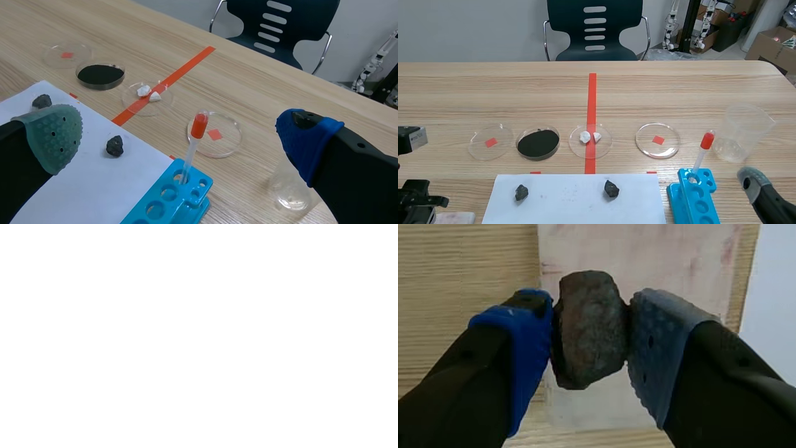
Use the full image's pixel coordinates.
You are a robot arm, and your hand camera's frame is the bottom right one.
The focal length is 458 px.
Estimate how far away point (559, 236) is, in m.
0.138
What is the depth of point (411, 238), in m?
0.151
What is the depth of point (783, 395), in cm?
8.4
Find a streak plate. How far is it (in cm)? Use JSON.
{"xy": [650, 231], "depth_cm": 13.9}
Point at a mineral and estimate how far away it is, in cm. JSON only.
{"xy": [589, 320], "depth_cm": 12.6}
